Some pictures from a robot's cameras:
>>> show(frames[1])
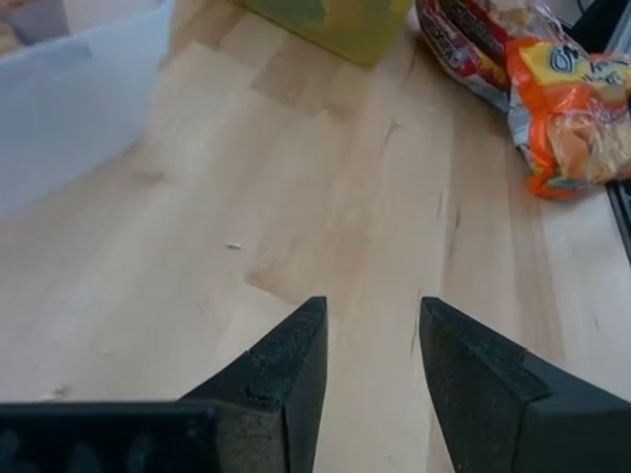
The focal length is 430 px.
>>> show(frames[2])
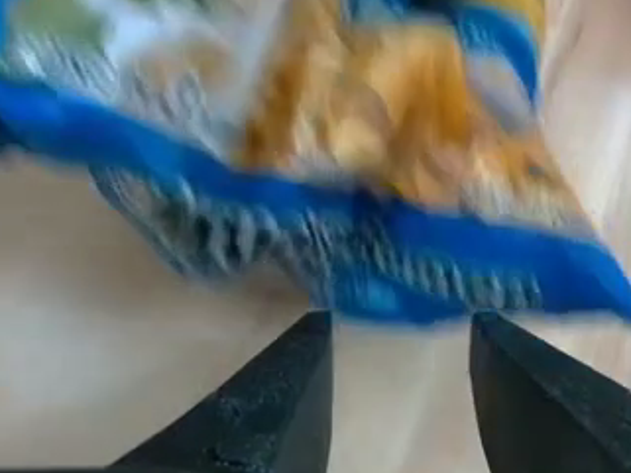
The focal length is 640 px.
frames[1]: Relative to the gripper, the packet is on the right.
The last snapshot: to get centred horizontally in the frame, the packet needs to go right.
